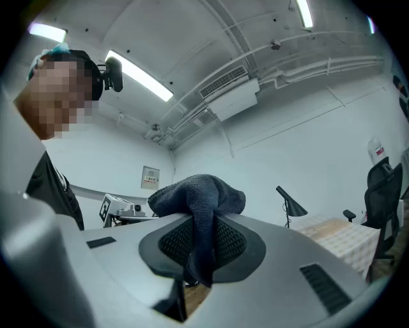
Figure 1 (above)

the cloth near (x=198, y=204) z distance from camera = 0.09m
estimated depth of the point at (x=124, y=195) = 1.58m
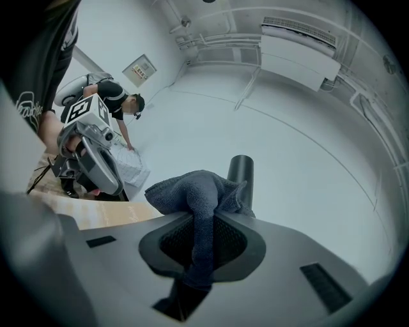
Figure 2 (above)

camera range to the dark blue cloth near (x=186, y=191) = 0.10m
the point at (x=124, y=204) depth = 0.45m
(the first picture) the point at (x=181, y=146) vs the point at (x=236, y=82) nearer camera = the point at (x=236, y=82)
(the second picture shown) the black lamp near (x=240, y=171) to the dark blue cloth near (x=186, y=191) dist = 0.09m
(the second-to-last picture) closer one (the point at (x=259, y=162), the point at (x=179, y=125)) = the point at (x=259, y=162)
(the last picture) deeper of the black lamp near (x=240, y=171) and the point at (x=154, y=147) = the point at (x=154, y=147)
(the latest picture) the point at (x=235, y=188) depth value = 0.10m
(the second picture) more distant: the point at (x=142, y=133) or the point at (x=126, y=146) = the point at (x=142, y=133)
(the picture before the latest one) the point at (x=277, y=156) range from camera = 1.35m
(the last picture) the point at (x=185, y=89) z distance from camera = 1.61m
